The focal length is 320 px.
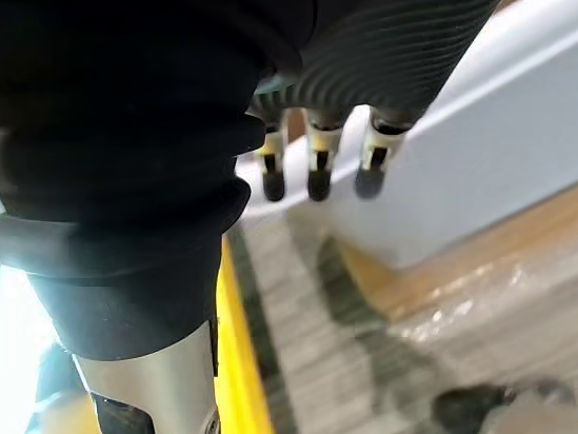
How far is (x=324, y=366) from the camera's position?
1.775 ft

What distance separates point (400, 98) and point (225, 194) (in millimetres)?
68

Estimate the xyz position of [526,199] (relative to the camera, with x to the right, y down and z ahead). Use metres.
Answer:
(0.239, -0.017, 0.330)

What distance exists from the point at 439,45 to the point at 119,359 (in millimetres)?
102

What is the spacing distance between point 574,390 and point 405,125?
50.5cm

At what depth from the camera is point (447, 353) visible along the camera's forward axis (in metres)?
0.48

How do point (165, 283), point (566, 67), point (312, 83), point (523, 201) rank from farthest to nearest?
point (523, 201) > point (566, 67) > point (312, 83) > point (165, 283)

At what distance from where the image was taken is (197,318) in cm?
6.7

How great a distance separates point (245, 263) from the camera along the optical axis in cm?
70.3

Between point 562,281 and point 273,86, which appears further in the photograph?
point 562,281

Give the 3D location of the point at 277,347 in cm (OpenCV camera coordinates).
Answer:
(-2.2, 24.6, 59.1)

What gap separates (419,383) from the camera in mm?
478

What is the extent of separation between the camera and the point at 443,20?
0.07 m

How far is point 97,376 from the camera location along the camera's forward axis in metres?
0.06

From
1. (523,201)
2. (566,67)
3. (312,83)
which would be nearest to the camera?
(312,83)

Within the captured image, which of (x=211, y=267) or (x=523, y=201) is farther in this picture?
(x=523, y=201)

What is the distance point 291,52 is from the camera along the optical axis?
0.07 m

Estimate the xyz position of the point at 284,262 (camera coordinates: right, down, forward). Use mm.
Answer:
(-9, 96, 662)

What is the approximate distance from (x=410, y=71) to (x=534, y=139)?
24.1cm

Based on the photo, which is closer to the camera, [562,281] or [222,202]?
[222,202]

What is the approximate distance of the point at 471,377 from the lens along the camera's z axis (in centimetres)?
45.7

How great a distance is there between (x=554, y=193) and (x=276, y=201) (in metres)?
0.33

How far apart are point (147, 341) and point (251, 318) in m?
0.61
